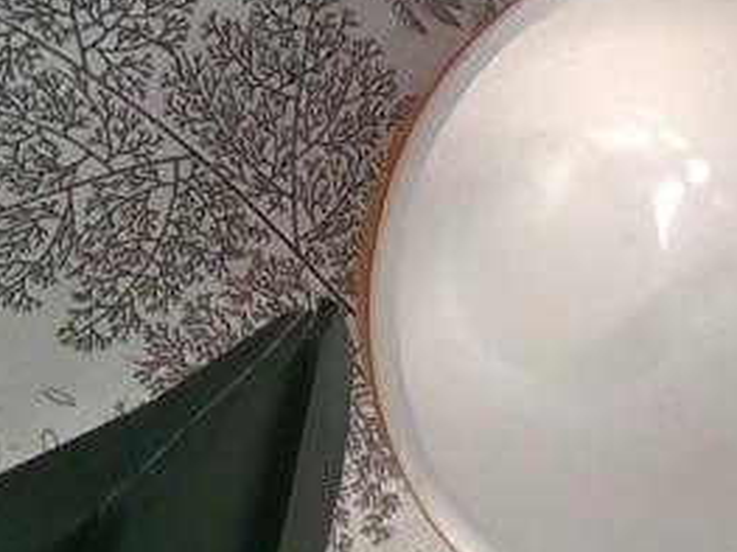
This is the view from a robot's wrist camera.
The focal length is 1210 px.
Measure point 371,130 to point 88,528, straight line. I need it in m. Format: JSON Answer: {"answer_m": 0.162}
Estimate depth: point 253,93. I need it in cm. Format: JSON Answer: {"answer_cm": 23.0}
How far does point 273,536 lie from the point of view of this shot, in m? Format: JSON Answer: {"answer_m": 0.121}
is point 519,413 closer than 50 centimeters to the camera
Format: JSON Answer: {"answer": true}
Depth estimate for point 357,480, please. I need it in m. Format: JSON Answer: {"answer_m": 0.247}
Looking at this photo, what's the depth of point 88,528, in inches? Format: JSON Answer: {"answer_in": 3.3}
